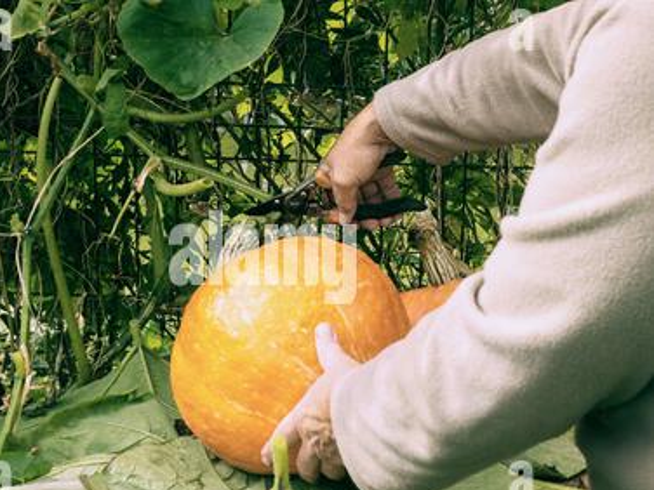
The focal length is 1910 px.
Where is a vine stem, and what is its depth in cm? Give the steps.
Location: (25, 285)
Opposite edges: (0, 452), (56, 77)
Size in the image = sqrt((56 - 0)^2 + (452 - 77)^2) = 379 px
Real size ≈ 44.1 cm
Depth = focal length * real size / size in the image = 1910 * 44.1 / 379 = 222.2 cm
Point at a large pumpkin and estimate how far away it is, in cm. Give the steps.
Location: (273, 337)
Opposite edges: (185, 419), (366, 256)
Size in the image = sqrt((366 - 185)^2 + (419 - 256)^2) = 244 px
Real size ≈ 27.6 cm
Depth = focal length * real size / size in the image = 1910 * 27.6 / 244 = 216.0 cm
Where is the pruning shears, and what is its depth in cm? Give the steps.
Location: (320, 202)
Opposite edges: (246, 212), (421, 202)
Size in the image = sqrt((421 - 246)^2 + (212 - 202)^2) = 175 px
Real size ≈ 21.5 cm
Depth = focal length * real size / size in the image = 1910 * 21.5 / 175 = 234.7 cm
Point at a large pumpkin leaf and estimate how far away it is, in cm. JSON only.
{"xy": [94, 416], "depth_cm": 230.1}
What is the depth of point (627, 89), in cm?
158.9
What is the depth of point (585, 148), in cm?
160.0
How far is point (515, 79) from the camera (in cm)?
199.9
